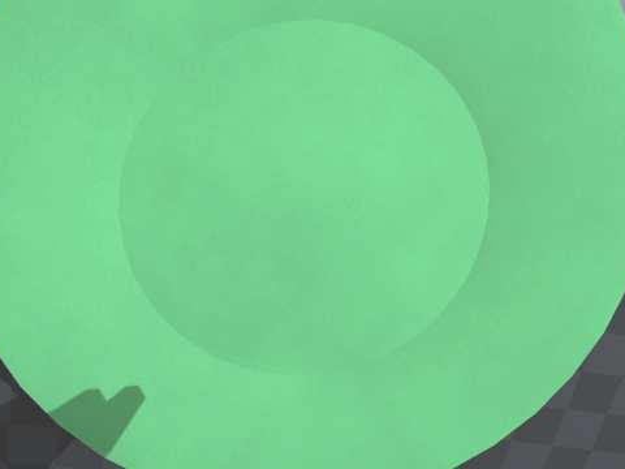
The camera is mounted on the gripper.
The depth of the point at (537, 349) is 17.3 cm.
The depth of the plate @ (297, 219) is 16.2 cm.
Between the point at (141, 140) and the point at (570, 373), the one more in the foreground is the point at (141, 140).
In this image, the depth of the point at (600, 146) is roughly 15.5 cm.
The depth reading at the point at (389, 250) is 16.8 cm.
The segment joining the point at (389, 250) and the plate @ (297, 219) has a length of 2.7 cm.
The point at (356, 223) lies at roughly 16.4 cm from the camera.
